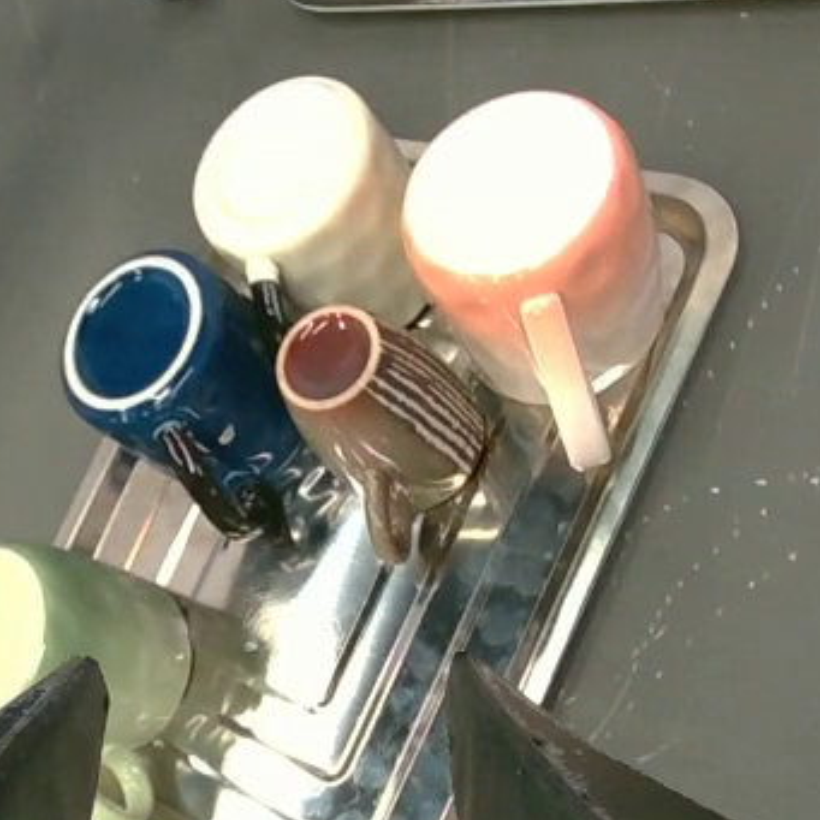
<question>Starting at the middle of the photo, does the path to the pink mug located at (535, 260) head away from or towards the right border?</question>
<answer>towards</answer>
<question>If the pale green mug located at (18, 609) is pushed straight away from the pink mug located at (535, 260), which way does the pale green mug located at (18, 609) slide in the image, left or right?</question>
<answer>left</answer>
